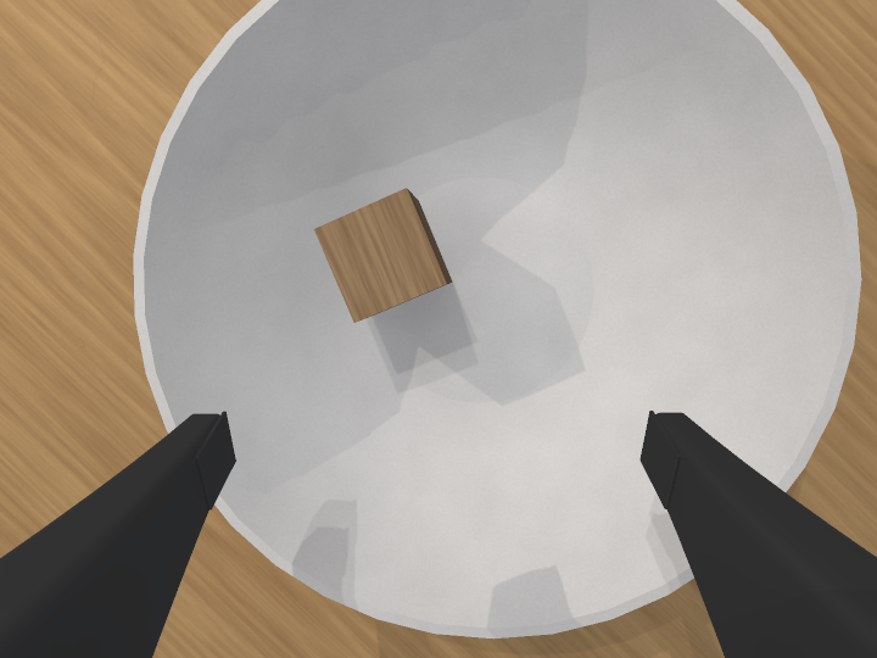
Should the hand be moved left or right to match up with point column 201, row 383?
left
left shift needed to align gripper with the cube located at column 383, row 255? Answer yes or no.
yes
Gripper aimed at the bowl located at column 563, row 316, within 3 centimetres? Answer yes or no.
no
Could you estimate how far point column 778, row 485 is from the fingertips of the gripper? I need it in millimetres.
92 millimetres
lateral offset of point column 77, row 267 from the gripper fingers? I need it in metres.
left by 0.135 metres
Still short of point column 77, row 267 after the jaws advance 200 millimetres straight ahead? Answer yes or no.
no
